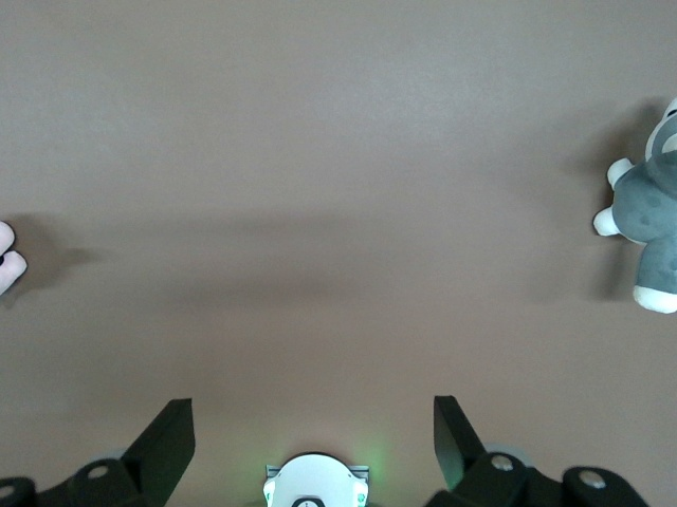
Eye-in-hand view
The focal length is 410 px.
From the viewpoint of this photo, the spot at pixel x=75, y=98 is 0.588 metres away.
The photo places the spot at pixel x=564, y=391 at a depth of 0.681 metres.
Measured from the camera, the spot at pixel x=166, y=267 is 0.649 metres away.
